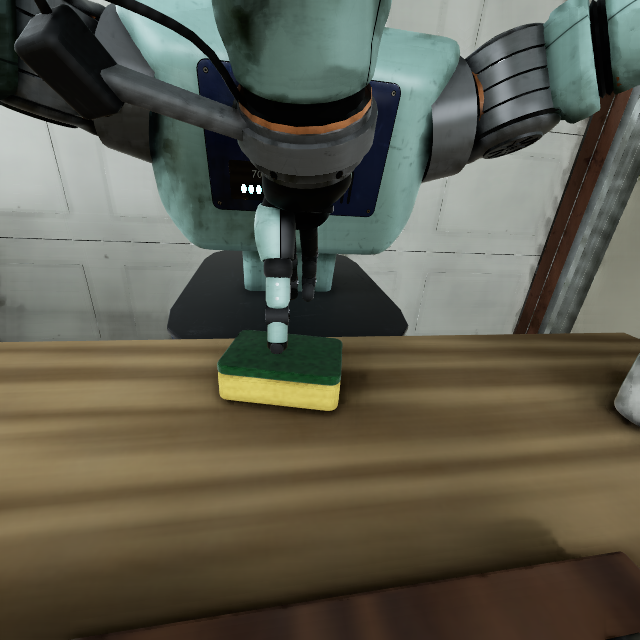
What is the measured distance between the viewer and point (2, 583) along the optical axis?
0.13 metres

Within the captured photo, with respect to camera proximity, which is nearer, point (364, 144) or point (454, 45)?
point (364, 144)

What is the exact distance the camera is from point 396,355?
32.5cm

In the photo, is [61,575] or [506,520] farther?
[506,520]

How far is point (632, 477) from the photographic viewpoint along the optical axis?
0.655ft

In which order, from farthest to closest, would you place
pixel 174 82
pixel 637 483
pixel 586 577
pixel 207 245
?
pixel 207 245
pixel 174 82
pixel 637 483
pixel 586 577

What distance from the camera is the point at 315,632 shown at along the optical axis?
4.11 inches

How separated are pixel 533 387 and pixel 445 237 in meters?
1.54

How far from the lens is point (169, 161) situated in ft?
1.04

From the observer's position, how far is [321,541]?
152mm

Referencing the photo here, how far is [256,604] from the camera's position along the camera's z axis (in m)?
0.13

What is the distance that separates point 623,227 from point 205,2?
209.5 cm

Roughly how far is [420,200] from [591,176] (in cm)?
83.6

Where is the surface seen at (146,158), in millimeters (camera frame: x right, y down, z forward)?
(-182, -170, 324)

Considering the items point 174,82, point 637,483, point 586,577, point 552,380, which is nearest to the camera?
point 586,577

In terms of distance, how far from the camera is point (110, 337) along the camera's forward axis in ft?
5.24

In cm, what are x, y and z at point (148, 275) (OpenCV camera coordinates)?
(-83.1, -21.6, 149.5)

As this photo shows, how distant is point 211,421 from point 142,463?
0.157 feet

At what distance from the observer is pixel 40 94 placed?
0.25 metres

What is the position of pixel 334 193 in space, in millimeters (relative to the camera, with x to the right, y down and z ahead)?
(8, -66, 162)

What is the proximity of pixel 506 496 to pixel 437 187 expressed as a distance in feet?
5.36

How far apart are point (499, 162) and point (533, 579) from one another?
1.85m

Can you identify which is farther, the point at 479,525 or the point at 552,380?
the point at 552,380
